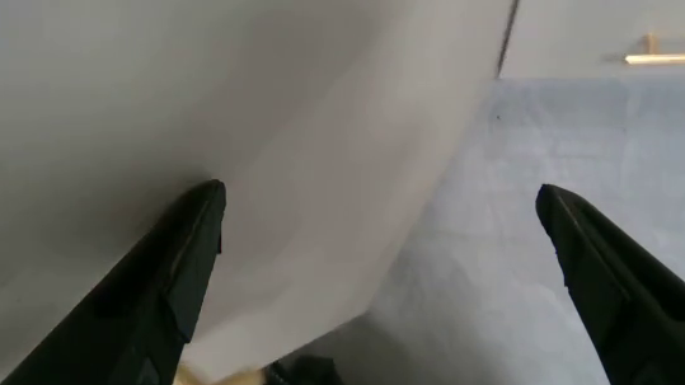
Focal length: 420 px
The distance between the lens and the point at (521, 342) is 636 mm.
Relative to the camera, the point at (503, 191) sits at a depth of 670 mm.
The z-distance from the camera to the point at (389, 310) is 698 mm.
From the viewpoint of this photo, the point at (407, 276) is 698 mm away.
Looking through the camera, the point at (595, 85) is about 652 mm away.
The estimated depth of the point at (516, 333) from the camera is 640 mm.
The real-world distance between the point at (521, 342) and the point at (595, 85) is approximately 421 mm.
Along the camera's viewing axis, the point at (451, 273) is 678 mm out.
